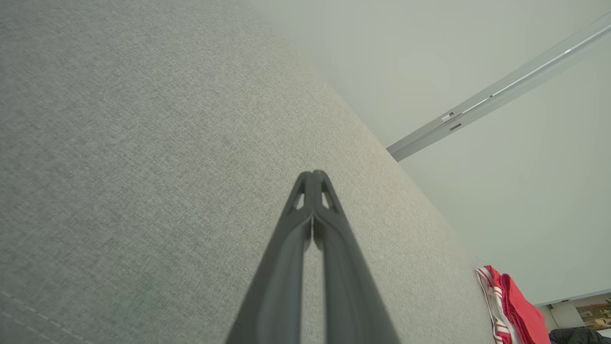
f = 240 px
Looking through the camera, the point at x=464, y=235 is about 0.994 m away.
From where the picture was taken, the point at x=92, y=211 is about 0.132 m away.
The z-distance from the camera to the point at x=71, y=157 is 0.133 m.
In this image, the depth of the point at x=456, y=244 is roughly 0.531 m.
The scene depth at the point at x=264, y=217 is 0.202 m.
A straight line from the point at x=71, y=157 to the point at x=456, y=244 would be 0.639 m long.
